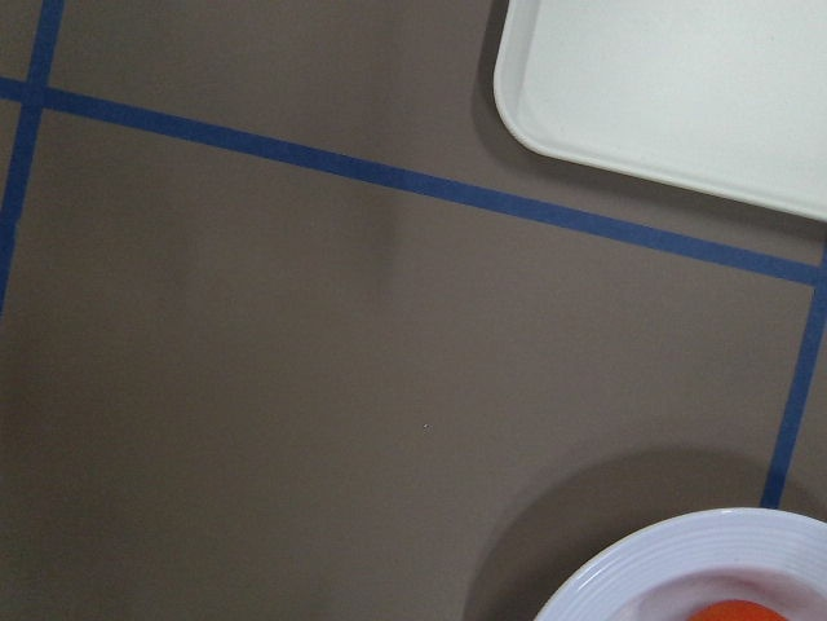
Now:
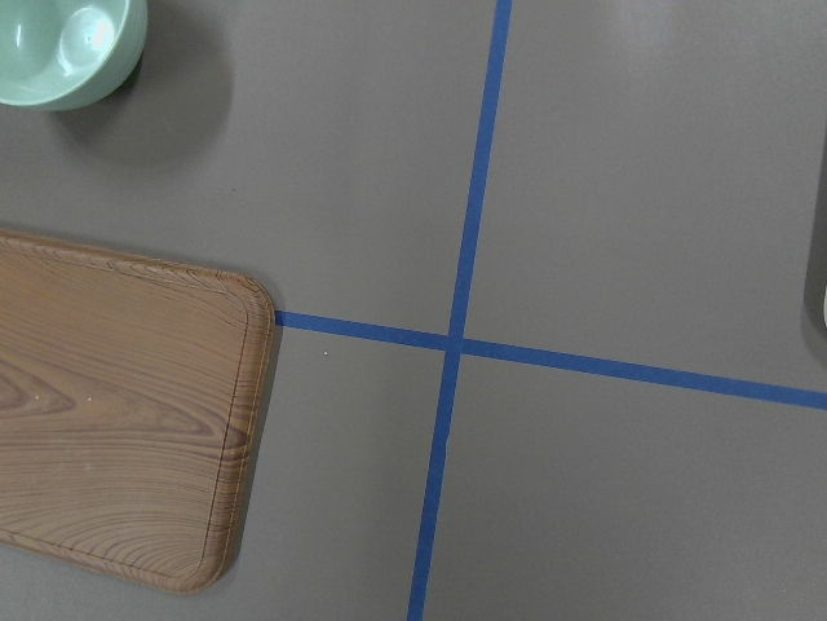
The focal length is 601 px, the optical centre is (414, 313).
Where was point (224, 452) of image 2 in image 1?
out of view
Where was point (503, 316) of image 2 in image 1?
[100, 60]
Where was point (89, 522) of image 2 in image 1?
out of view
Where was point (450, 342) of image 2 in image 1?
[28, 91]
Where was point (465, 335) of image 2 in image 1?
[47, 85]
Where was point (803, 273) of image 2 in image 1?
[480, 37]
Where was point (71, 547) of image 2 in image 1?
out of view
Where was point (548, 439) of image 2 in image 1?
[150, 227]
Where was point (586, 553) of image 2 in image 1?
[189, 375]
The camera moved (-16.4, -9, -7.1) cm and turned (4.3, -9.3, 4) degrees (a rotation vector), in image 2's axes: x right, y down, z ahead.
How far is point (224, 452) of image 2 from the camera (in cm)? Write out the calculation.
In image 1: out of view, so can't triangulate
Estimated depth ≈ 38.9 cm
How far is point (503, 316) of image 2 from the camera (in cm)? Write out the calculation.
In image 1: (100, 60)
Lens distortion: small
Without the rotation = (100, 60) rotated by (-4.3, 9.3, -4) degrees = (208, 144)
Disparity in x = 208 - 503 = -295 px
Pixels from centre = 208 - 414 = -206 px
Depth = (focal length * move right - pixels from centre * move ahead) / disparity = (601 * (-16.4) - (-206) * (-7.1)) / (-295) = (-9856.4 - 1462.6) / (-295) = -11319 / (-295) = 38.4 cm
